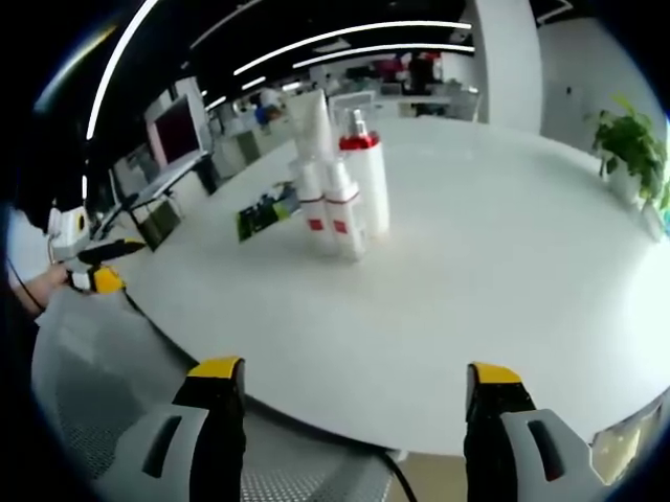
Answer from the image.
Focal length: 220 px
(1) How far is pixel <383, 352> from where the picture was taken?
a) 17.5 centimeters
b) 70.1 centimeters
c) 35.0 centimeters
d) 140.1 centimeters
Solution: a
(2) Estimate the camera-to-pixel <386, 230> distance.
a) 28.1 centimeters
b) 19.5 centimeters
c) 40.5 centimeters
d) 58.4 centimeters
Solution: a
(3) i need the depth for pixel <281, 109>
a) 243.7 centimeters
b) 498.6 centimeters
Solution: a
